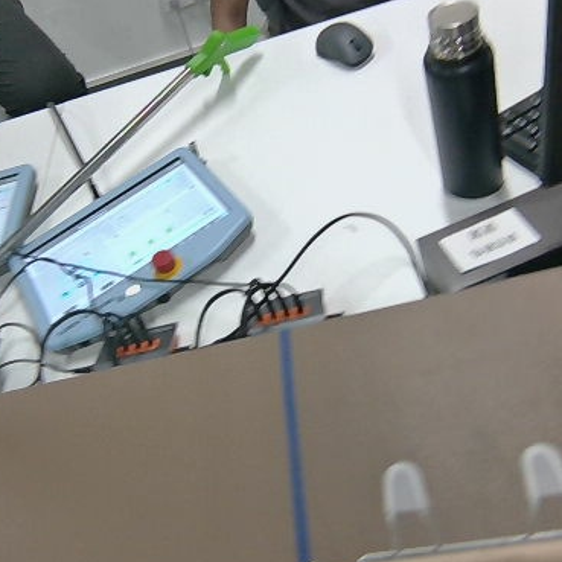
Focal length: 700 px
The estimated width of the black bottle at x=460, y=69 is 6.3 centimeters.
